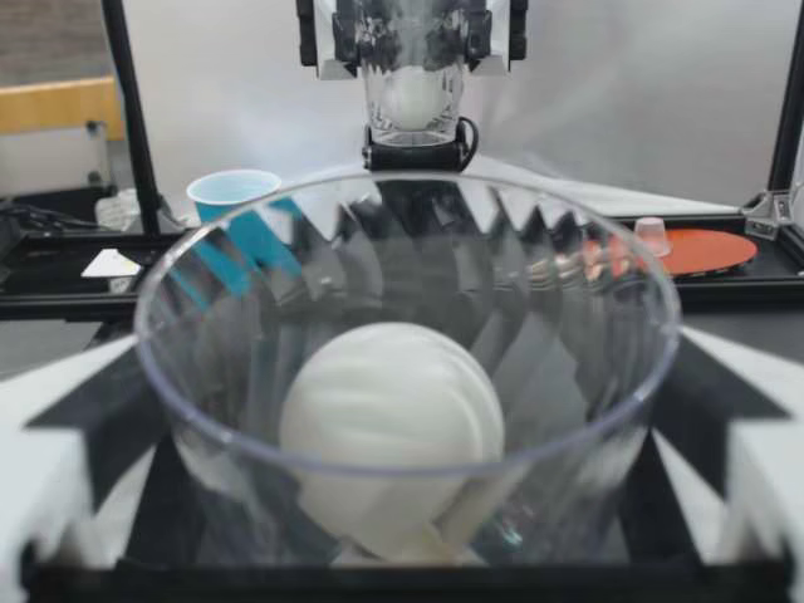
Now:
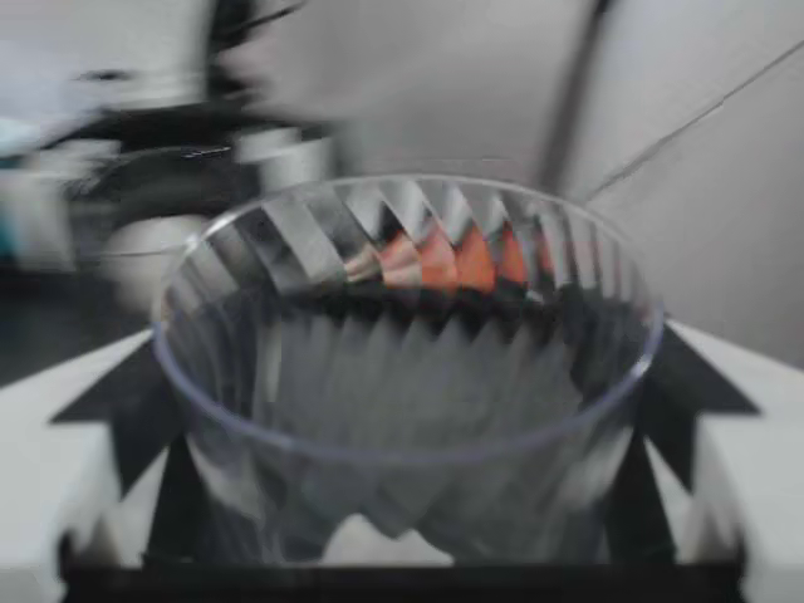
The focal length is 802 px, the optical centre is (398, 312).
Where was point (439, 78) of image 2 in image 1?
[647, 66]
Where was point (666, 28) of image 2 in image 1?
out of view
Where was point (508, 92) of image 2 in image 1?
[724, 65]
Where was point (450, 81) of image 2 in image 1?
[660, 66]
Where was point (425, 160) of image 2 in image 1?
[644, 151]
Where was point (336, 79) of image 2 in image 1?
[543, 88]
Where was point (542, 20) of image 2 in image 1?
out of view
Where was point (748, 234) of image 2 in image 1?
out of view
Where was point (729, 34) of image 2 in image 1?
out of view
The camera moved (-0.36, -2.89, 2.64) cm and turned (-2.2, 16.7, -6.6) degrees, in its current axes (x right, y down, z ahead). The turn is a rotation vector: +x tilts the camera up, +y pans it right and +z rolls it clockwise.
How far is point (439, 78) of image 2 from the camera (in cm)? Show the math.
Match in image 1: (647, 66)
Lens distortion: small
Without the rotation = (647, 66) rotated by (2.2, -16.7, 6.6) degrees = (434, 61)
Parallax in y = 61 - 78 = -17 px
Pixels from centre = 61 - 312 = -251 px
Depth = (focal length · move down - pixels from centre · move ahead) / parallax = (802 · (-2.89) - (-251) · 2.64) / (-17) = (-2317.78 - (-662.64)) / (-17) = -1655.14 / (-17) = 97.4 cm
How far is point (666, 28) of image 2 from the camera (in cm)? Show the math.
Match in image 1: out of view, so can't triangulate
Depth ≈ 85.9 cm
